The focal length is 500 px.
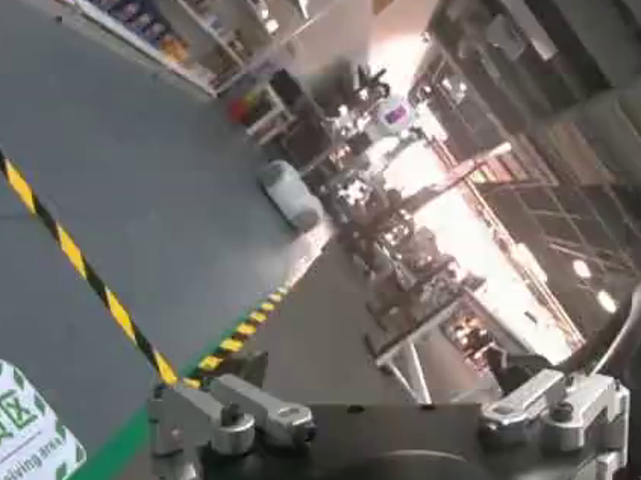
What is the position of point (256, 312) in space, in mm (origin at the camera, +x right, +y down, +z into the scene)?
(-251, 292, 2045)

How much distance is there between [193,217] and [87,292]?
3.386 ft

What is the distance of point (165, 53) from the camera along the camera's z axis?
10.918 ft

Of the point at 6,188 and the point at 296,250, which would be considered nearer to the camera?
the point at 6,188

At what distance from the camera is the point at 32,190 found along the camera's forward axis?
4.081 ft

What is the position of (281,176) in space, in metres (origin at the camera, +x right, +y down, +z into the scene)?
(-0.289, -0.479, 3.837)

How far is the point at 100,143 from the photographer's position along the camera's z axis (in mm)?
1815

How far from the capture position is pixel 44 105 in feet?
5.31

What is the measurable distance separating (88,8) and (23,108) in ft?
4.06

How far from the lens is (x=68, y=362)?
964 millimetres

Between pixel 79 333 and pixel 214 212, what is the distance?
1494 millimetres

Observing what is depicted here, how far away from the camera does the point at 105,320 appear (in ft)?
3.77

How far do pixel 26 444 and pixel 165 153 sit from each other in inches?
71.78

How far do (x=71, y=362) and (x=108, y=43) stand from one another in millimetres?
2328

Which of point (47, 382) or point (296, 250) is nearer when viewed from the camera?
point (47, 382)

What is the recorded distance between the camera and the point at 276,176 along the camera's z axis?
385.3 centimetres

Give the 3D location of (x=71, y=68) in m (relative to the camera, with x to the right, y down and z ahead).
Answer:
(-0.985, -0.681, 2.069)

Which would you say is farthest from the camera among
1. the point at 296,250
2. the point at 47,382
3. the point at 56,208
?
the point at 296,250

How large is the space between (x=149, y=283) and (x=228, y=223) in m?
1.16

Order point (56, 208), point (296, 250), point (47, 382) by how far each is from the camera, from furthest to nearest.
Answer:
point (296, 250), point (56, 208), point (47, 382)

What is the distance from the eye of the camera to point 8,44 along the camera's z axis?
1.69m

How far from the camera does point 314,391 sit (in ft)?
6.56
